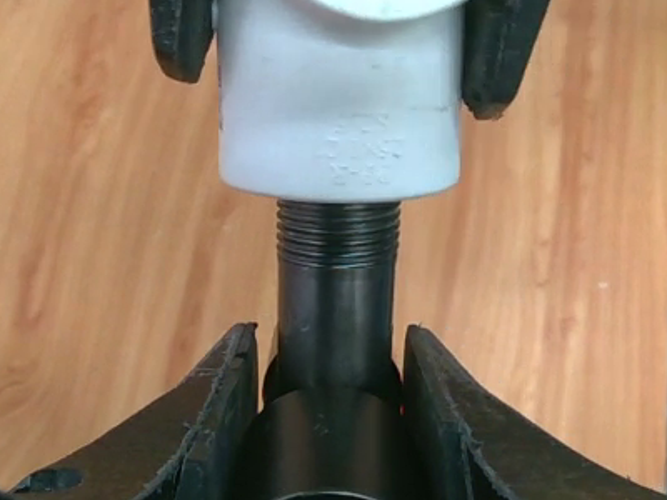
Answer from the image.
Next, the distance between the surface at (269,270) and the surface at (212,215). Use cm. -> 4.9 centimeters
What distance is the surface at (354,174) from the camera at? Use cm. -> 9.9 centimeters
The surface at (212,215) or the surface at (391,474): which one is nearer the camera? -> the surface at (391,474)
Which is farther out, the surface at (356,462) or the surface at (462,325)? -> the surface at (462,325)
